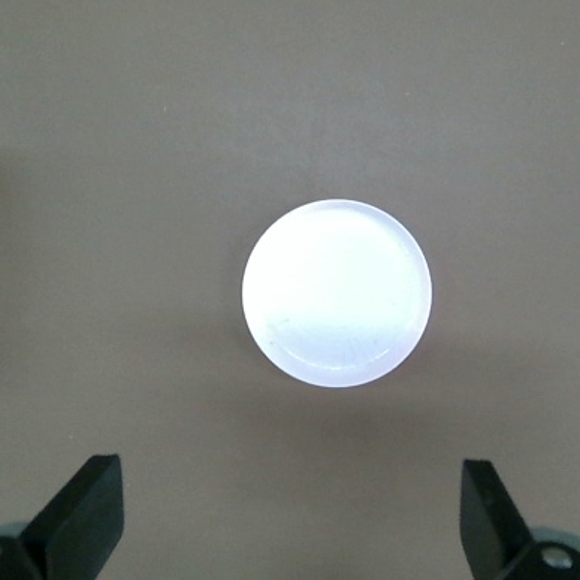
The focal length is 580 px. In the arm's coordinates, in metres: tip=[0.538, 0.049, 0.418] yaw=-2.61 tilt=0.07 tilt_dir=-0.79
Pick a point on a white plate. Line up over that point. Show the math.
White plate: pixel (337, 283)
Going straight down, the gripper lands at: (328, 304)
Offset right in the image ≈ 0.009 m
Offset up in the image ≈ 0.020 m
Image right, in the arm's axes = (cos(yaw), sin(yaw)) = (cos(-2.61), sin(-2.61)) = (-0.862, -0.507)
Image up, in the arm's axes = (-sin(yaw), cos(yaw)) = (0.507, -0.862)
Move = offset right * image right + offset up * image up = 0.009 * (-0.862, -0.507) + 0.020 * (0.507, -0.862) = (0.002, -0.022) m
Target = tip + move = (0.538, 0.049) + (0.002, -0.022) = (0.540, 0.027) m
Length of the move = sqrt(0.002^2 + (-0.022)^2) = 0.022 m
Lined up before the move (within 0.02 m)? 0.022 >= 0.02, so no
